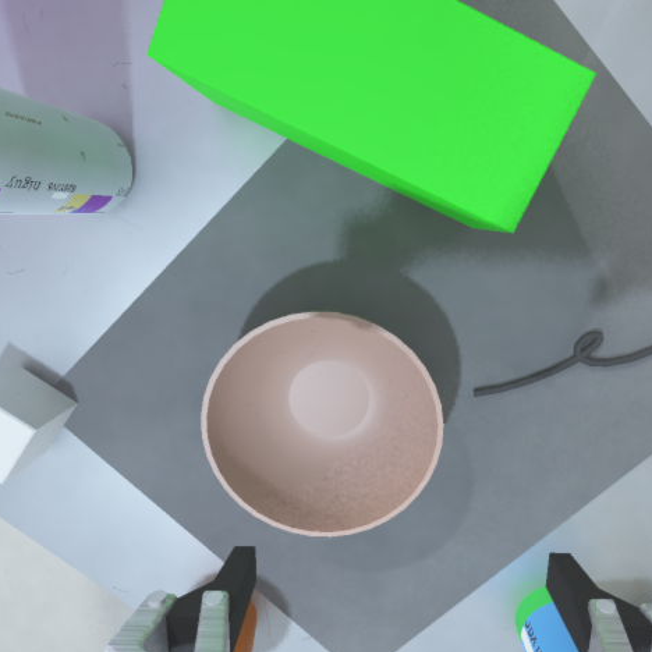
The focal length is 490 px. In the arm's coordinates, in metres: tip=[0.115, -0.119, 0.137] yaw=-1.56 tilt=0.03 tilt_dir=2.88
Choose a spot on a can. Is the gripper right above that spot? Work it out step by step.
Can: at (13, 152)
Going straight down, the gripper lands at: (386, 395)
Gap right in the image ≈ -0.151 m
Gap up in the image ≈ 0.130 m
Image right, in the arm's axes = (cos(yaw), sin(yaw)) = (cos(-1.56), sin(-1.56)) = (0.011, -1.000)
Image up, in the arm's axes = (-sin(yaw), cos(yaw)) = (1.000, 0.011)
Move = gap right × image right + gap up × image up = -0.151 × (0.011, -1.000) + 0.130 × (1.000, 0.011) = (0.128, 0.152) m
Goal = tip + move = (0.115, -0.119) + (0.128, 0.152) = (0.243, 0.033) m
Distance to move = √(0.128² + 0.152²) = 0.199 m
Lined up (within 0.02 m)? 0.199 ≥ 0.02, so no
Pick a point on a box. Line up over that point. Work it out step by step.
Box: at (387, 91)
Going straight down, the gripper lands at: (386, 395)
Gap right in the image ≈ -0.007 m
Gap up in the image ≈ 0.157 m
Image right, in the arm's axes = (cos(yaw), sin(yaw)) = (cos(-1.56), sin(-1.56)) = (0.011, -1.000)
Image up, in the arm's axes = (-sin(yaw), cos(yaw)) = (1.000, 0.011)
Move = gap right × image right + gap up × image up = -0.007 × (0.011, -1.000) + 0.157 × (1.000, 0.011) = (0.157, 0.009) m
Goal = tip + move = (0.115, -0.119) + (0.157, 0.009) = (0.272, -0.110) m
Distance to move = √(0.157² + 0.009²) = 0.157 m
Already lined up (within 0.02 m)? 0.157 ≥ 0.02, so no
